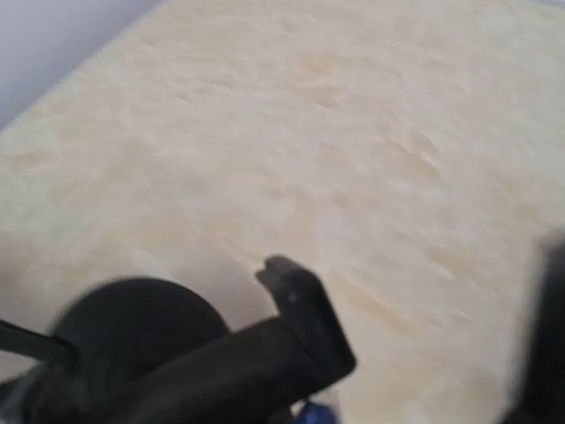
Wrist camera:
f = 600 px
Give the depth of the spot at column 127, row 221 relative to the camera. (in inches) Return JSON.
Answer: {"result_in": 19.0}
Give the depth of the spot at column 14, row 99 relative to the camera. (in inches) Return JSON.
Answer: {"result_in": 27.6}
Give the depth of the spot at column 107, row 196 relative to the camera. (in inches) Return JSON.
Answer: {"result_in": 20.2}
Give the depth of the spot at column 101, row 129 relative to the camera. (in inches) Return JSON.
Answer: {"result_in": 23.0}
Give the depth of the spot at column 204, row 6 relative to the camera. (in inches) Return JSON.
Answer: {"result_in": 26.9}
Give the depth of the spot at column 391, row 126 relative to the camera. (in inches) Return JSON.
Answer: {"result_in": 17.9}
